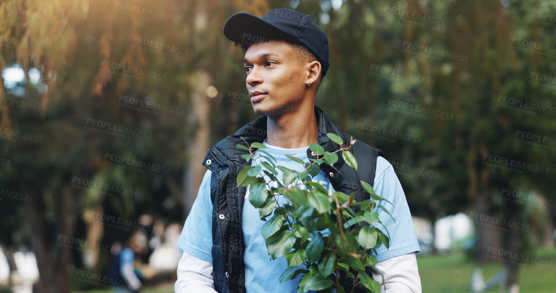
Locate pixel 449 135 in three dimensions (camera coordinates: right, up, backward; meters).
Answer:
(4.07, 0.27, -11.41)

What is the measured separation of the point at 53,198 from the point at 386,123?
1026 centimetres

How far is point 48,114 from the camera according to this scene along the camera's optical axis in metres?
9.82

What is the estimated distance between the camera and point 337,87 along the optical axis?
4.66m

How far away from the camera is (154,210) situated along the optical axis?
20703 mm

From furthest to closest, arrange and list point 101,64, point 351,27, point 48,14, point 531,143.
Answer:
point 531,143, point 351,27, point 101,64, point 48,14

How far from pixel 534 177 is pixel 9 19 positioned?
10.7m

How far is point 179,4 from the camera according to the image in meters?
4.61

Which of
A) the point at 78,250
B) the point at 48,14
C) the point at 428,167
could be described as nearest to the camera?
the point at 48,14

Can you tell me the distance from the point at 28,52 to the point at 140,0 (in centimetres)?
117

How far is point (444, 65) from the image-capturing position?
277 inches

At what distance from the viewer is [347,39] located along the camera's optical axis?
4793mm

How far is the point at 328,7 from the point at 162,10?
1.48 metres

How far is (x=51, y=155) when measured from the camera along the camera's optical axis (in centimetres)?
916

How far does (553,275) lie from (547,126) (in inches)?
300

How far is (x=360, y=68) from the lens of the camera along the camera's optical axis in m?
4.86

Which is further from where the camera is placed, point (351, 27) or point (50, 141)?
point (50, 141)

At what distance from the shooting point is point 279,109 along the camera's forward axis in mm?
2002

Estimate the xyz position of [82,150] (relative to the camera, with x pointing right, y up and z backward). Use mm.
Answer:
(-4010, -88, -9883)

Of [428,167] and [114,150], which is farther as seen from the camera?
[428,167]

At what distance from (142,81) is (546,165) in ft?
29.6

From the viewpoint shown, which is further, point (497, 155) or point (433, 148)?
point (497, 155)

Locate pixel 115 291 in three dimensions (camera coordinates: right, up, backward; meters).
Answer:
(-3.48, -3.10, -10.30)
